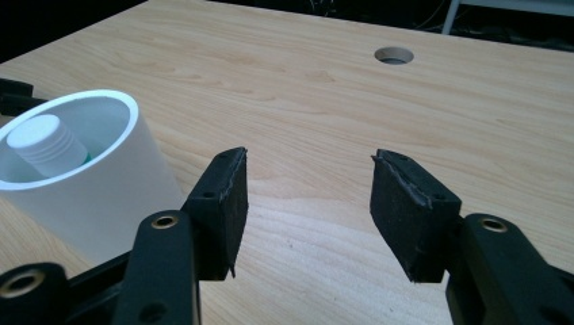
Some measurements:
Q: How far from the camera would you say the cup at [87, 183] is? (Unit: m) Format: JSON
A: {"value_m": 0.150}
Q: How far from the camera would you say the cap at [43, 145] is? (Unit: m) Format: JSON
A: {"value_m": 0.150}
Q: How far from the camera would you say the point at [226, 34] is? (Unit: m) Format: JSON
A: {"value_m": 0.479}
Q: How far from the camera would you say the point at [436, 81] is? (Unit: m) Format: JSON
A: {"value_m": 0.338}
